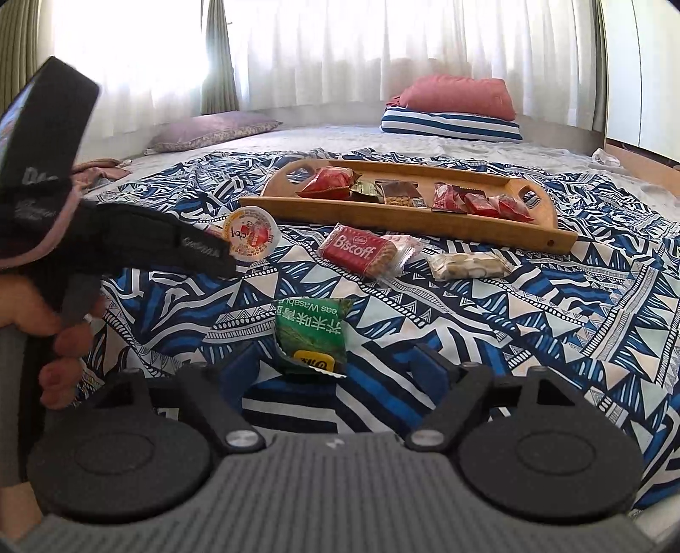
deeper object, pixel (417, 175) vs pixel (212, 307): pixel (417, 175)
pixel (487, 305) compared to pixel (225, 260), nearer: pixel (225, 260)
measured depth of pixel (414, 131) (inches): 49.8
